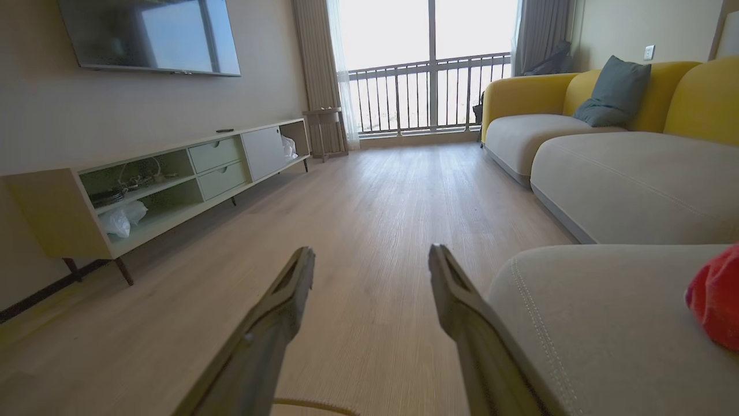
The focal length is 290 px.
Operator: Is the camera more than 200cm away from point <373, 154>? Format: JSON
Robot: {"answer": true}
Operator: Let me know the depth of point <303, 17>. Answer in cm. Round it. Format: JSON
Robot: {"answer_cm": 336}
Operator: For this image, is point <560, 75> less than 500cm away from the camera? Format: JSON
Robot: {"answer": true}
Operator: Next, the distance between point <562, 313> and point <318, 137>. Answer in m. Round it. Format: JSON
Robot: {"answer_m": 3.24}
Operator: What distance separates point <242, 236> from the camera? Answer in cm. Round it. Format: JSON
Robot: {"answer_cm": 156}
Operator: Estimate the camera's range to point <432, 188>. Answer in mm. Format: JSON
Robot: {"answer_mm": 1953}
